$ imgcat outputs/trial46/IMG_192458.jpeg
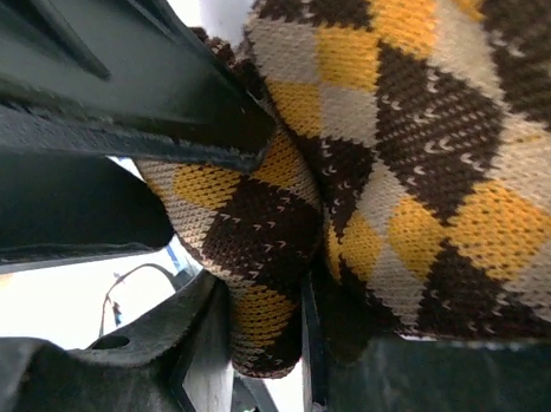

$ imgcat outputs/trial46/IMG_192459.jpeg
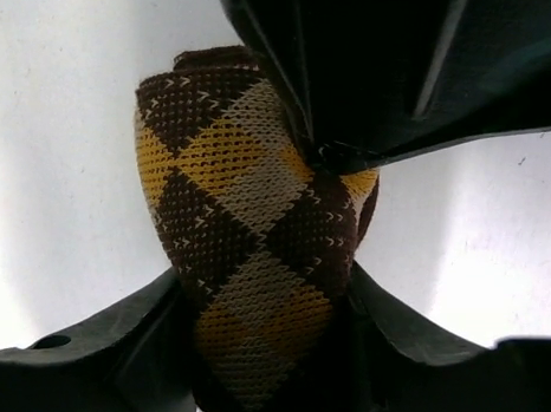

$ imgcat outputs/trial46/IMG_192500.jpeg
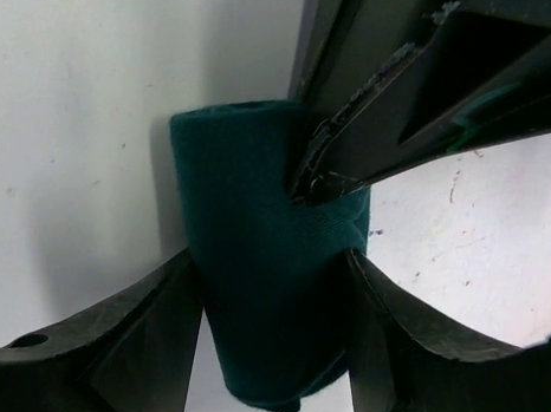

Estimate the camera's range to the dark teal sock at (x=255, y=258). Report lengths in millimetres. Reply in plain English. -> From the lens, the dark teal sock at (x=255, y=258) is about 129 mm away.
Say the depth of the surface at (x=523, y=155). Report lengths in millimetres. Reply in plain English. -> In this image, the depth of the surface at (x=523, y=155) is roughly 193 mm.
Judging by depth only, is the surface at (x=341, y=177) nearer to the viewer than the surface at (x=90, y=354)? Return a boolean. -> false
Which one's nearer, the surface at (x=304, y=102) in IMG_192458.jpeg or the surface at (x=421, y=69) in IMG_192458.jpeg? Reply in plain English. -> Between the surface at (x=304, y=102) in IMG_192458.jpeg and the surface at (x=421, y=69) in IMG_192458.jpeg, the one more in the foreground is the surface at (x=421, y=69) in IMG_192458.jpeg.
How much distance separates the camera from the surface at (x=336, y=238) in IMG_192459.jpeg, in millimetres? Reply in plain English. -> From the lens, the surface at (x=336, y=238) in IMG_192459.jpeg is about 103 mm away.
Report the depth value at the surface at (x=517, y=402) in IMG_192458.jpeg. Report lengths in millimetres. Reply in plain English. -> The surface at (x=517, y=402) in IMG_192458.jpeg is at a depth of 31 mm.
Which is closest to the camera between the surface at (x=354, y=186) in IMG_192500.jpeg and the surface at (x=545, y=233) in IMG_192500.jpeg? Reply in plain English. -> Looking at the surface at (x=354, y=186) in IMG_192500.jpeg and the surface at (x=545, y=233) in IMG_192500.jpeg, what sits nearer the lens is the surface at (x=354, y=186) in IMG_192500.jpeg.
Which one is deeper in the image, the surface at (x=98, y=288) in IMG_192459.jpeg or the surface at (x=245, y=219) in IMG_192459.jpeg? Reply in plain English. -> Between the surface at (x=245, y=219) in IMG_192459.jpeg and the surface at (x=98, y=288) in IMG_192459.jpeg, the one lying at greater depth is the surface at (x=98, y=288) in IMG_192459.jpeg.
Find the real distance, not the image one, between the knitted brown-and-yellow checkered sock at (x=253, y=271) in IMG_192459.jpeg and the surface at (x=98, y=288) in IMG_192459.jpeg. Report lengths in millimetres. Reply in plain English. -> The direct distance between the knitted brown-and-yellow checkered sock at (x=253, y=271) in IMG_192459.jpeg and the surface at (x=98, y=288) in IMG_192459.jpeg works out to 76 mm.
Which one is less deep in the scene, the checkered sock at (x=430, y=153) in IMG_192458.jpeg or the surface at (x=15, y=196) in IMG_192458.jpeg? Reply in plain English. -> Looking at the checkered sock at (x=430, y=153) in IMG_192458.jpeg and the surface at (x=15, y=196) in IMG_192458.jpeg, what sits nearer the lens is the checkered sock at (x=430, y=153) in IMG_192458.jpeg.
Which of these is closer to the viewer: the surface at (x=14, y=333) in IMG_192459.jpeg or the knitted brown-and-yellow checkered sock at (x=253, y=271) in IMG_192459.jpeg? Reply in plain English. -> Looking at the surface at (x=14, y=333) in IMG_192459.jpeg and the knitted brown-and-yellow checkered sock at (x=253, y=271) in IMG_192459.jpeg, the camera sits closer to the knitted brown-and-yellow checkered sock at (x=253, y=271) in IMG_192459.jpeg.
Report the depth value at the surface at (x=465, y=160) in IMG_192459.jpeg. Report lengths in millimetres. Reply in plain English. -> In camera coordinates, the surface at (x=465, y=160) in IMG_192459.jpeg has a depth of 148 mm.
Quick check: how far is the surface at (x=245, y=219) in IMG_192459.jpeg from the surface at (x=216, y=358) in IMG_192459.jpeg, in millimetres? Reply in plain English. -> Going straight from the surface at (x=245, y=219) in IMG_192459.jpeg to the surface at (x=216, y=358) in IMG_192459.jpeg covers 33 mm.
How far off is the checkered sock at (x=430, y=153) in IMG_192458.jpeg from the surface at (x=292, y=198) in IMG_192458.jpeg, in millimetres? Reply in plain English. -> Measured point to point, the surface at (x=292, y=198) in IMG_192458.jpeg and the checkered sock at (x=430, y=153) in IMG_192458.jpeg are 41 mm apart.
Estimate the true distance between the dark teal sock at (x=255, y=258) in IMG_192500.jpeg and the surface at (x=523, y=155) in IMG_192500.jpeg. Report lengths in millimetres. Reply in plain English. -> The Euclidean distance from the dark teal sock at (x=255, y=258) in IMG_192500.jpeg to the surface at (x=523, y=155) in IMG_192500.jpeg measures 133 mm.
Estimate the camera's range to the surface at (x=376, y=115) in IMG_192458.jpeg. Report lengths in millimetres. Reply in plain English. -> The surface at (x=376, y=115) in IMG_192458.jpeg sits 81 mm from the camera.
